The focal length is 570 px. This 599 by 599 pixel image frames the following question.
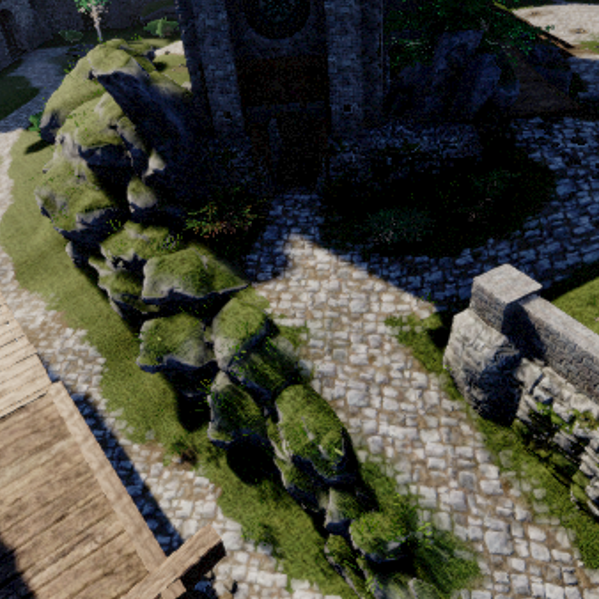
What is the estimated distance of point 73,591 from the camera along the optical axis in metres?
6.61

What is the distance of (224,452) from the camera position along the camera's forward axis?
48.6ft

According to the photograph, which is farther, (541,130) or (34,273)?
(34,273)

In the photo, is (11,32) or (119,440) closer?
(119,440)

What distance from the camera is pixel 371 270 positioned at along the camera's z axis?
16.3 m

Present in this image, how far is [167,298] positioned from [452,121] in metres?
10.2

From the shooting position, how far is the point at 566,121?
59.8 feet

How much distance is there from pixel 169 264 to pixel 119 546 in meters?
10.6

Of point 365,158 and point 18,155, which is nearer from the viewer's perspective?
point 365,158

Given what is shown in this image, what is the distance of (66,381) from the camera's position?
17.2 m

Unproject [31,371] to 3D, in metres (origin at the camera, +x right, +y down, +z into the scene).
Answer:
(-4.58, 1.19, 9.50)

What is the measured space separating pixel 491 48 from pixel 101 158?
41.8 feet

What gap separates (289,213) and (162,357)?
6231mm

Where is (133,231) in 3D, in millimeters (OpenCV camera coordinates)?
(-5406, -2266, 17967)

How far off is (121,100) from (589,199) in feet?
46.7

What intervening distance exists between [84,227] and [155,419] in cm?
705

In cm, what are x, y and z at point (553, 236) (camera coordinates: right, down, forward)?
(645, -168, 1485)

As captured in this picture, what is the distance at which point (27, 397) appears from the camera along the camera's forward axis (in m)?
9.05

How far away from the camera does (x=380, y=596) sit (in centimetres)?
1154

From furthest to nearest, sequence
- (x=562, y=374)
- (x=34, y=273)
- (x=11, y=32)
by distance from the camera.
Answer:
(x=11, y=32) → (x=34, y=273) → (x=562, y=374)

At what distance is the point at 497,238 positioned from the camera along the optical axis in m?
15.6

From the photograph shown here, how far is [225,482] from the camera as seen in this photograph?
14300 mm

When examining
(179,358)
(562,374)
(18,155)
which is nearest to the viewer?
(562,374)
